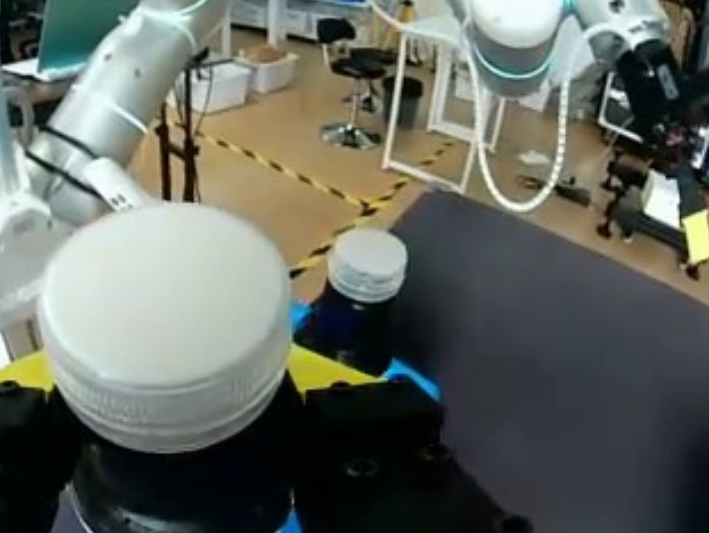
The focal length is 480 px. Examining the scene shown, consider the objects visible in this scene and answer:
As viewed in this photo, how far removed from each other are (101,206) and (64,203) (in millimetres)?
49

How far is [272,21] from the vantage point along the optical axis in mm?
3377

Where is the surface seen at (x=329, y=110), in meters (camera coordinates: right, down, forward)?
(-0.136, -0.973, 2.933)

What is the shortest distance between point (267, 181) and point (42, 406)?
2189mm

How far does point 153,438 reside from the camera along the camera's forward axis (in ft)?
0.226

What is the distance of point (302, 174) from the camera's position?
2.273 meters

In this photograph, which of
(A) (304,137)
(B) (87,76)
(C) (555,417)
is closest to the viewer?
(C) (555,417)

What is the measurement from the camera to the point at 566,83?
0.431 meters

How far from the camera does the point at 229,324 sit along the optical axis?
2.89 inches

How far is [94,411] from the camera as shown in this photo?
0.215ft

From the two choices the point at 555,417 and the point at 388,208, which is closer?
the point at 555,417

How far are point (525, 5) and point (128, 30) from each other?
1.577 feet

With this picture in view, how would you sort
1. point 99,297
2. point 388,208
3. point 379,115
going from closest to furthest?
point 99,297, point 388,208, point 379,115

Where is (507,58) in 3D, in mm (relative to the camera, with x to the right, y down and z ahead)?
(174, -203, 459)

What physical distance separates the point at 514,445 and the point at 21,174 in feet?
1.838

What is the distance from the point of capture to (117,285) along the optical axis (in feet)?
0.235

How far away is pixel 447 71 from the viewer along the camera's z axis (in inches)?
108.08

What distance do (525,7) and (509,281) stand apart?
0.316 m

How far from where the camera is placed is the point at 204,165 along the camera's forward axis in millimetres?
2218

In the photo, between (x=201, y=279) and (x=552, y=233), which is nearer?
(x=201, y=279)

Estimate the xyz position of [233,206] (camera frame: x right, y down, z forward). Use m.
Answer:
(-0.510, -0.255, 1.982)

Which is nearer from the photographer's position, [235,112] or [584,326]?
[584,326]

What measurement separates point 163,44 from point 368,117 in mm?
2469
